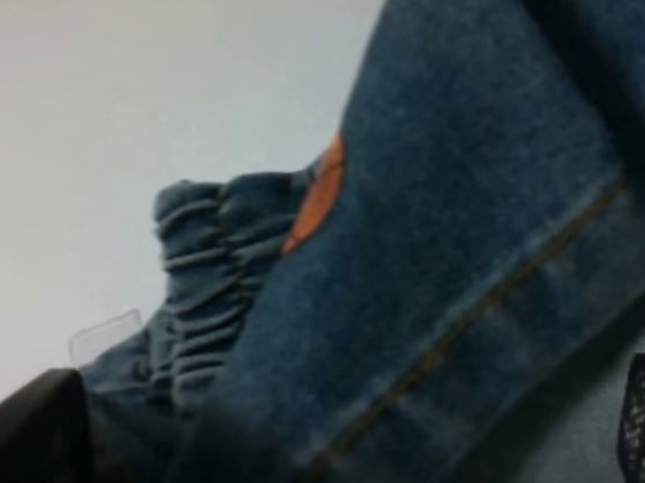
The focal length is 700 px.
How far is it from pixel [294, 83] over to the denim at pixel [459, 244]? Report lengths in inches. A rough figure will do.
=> 4 inches
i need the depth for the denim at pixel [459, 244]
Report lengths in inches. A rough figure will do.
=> 5 inches
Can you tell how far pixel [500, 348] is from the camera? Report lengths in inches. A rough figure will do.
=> 5 inches
